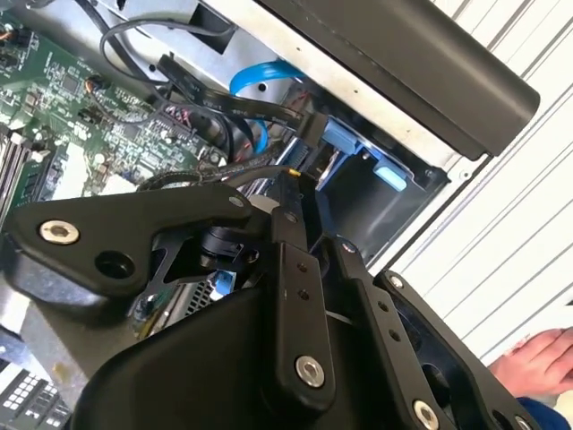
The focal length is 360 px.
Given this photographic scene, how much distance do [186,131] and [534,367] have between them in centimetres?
60.1

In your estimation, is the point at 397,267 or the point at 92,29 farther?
the point at 397,267

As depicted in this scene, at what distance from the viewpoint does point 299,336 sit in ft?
0.24

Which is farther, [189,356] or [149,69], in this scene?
[149,69]

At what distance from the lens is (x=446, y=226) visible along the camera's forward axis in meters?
0.35

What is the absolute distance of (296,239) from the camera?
11.2 centimetres

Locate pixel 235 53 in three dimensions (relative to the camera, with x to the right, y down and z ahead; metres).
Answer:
(-0.028, -0.091, 0.202)

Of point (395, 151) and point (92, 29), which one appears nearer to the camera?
point (395, 151)

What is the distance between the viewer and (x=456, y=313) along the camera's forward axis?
39.5 cm

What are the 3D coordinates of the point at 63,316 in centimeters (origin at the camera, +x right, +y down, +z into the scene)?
(-4.2, 2.0, 6.7)

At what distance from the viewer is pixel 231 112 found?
5.00 inches

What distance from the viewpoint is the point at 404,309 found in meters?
0.11

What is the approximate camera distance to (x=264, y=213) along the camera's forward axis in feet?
0.40

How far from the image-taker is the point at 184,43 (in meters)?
0.20

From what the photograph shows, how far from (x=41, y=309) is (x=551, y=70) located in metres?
0.37

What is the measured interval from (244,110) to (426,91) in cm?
7.3

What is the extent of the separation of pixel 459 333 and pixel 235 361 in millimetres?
412
